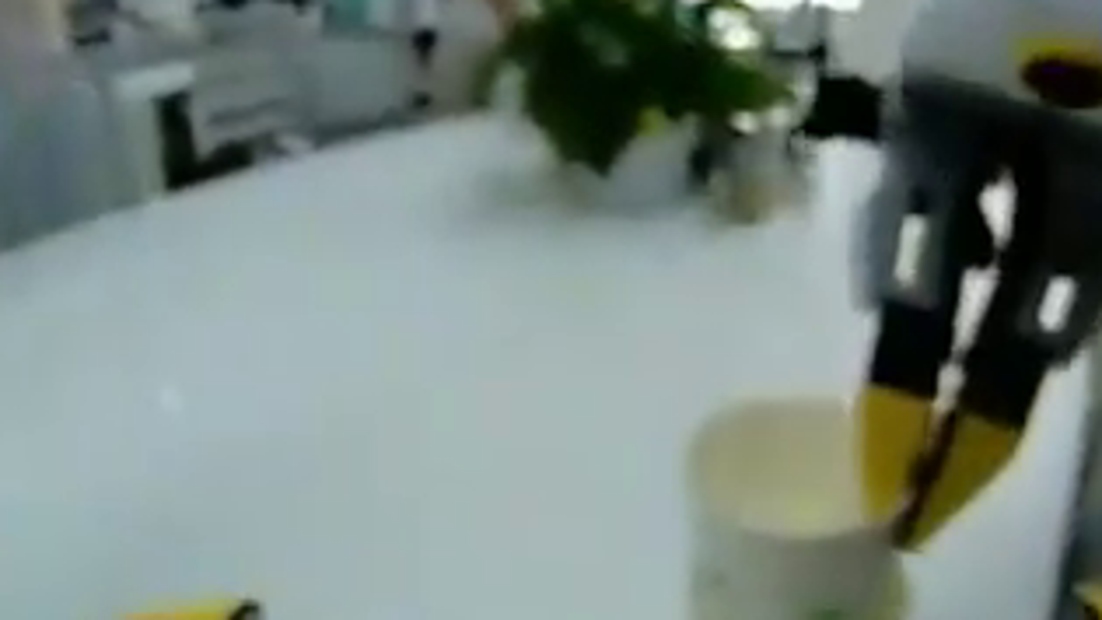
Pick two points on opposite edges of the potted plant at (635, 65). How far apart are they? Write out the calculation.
Actual span ≈ 25.6 cm
Opposite edges: (551, 144), (704, 1)
Span in the image = √((704 - 551)² + (144 - 1)²) = 209 px
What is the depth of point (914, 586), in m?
0.358
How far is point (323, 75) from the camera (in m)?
2.785
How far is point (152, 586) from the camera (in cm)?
32.0
